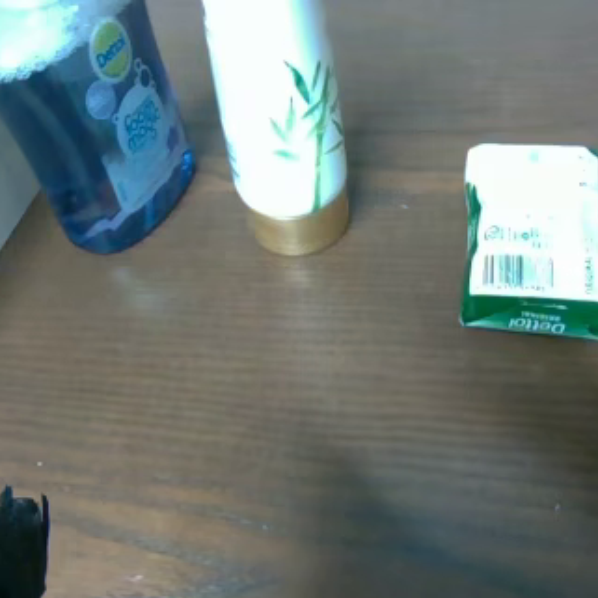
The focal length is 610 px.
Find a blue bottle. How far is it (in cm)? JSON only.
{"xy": [60, 58], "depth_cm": 21.5}
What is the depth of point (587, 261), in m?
0.226
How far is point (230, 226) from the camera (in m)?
0.288
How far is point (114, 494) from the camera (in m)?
0.214
